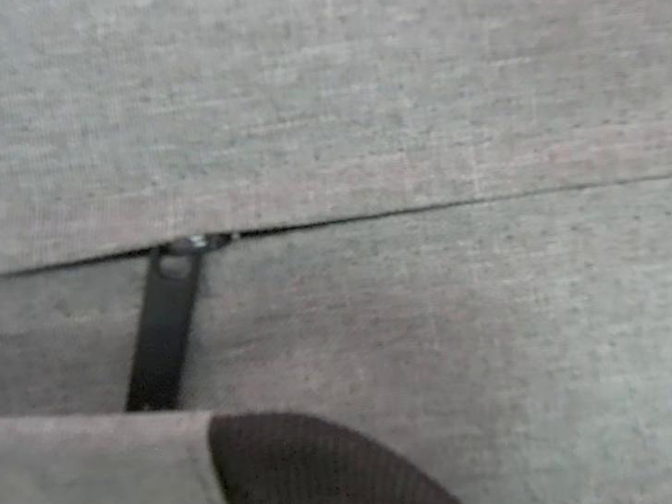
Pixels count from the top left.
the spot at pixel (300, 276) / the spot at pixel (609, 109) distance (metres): 0.06
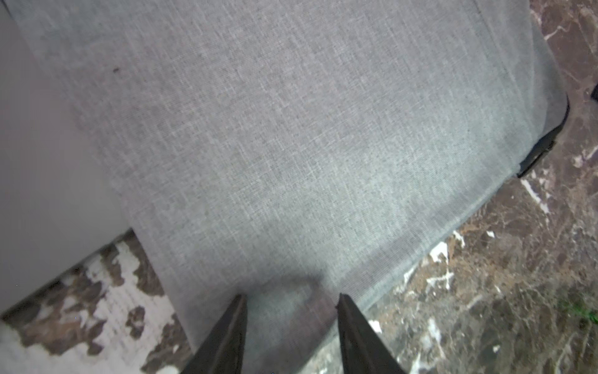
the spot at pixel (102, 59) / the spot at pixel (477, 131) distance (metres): 0.21
